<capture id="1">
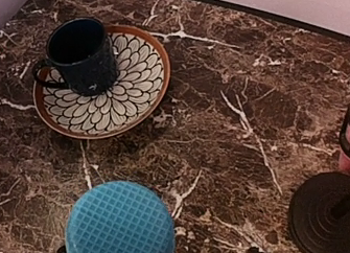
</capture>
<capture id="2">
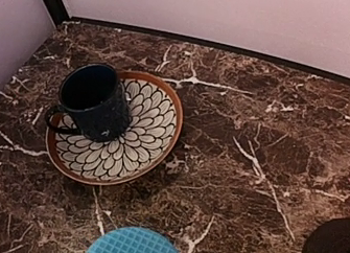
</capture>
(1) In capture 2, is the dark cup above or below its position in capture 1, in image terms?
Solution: below
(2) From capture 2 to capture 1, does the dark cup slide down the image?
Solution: no
